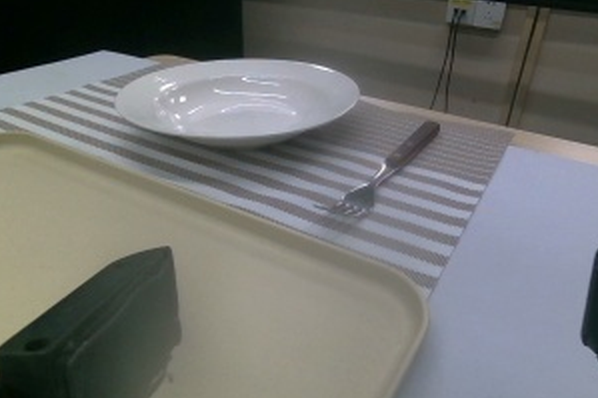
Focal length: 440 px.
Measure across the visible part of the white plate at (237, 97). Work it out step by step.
Physical span ~ 20.1 cm
Edge pixels: (115, 103), (357, 103)
Span in the image = 357 - 115 = 242 px
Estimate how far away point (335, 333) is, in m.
0.203
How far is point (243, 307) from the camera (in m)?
0.215
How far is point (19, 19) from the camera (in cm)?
76.0
